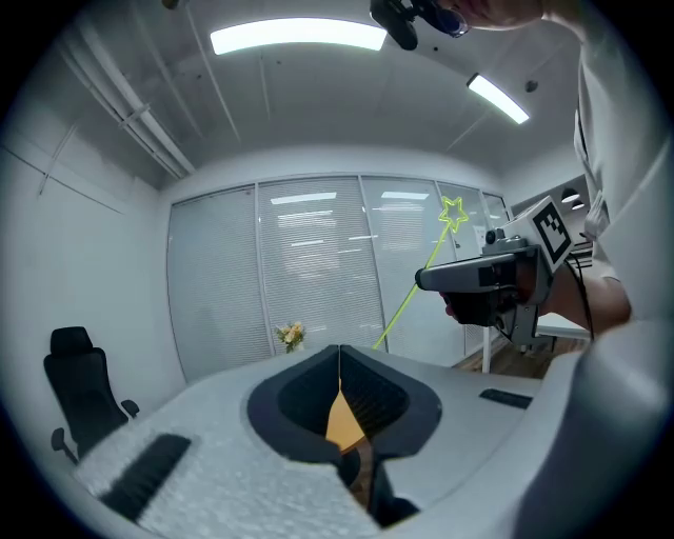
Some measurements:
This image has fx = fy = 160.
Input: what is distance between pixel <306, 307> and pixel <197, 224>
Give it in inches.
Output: 55.4 in
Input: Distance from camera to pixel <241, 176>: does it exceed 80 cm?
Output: yes
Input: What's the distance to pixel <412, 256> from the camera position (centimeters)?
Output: 155.1 cm
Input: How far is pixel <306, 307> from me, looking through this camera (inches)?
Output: 53.1 in
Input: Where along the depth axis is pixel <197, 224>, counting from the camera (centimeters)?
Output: 128.5 cm
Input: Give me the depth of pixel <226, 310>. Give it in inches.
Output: 49.4 in
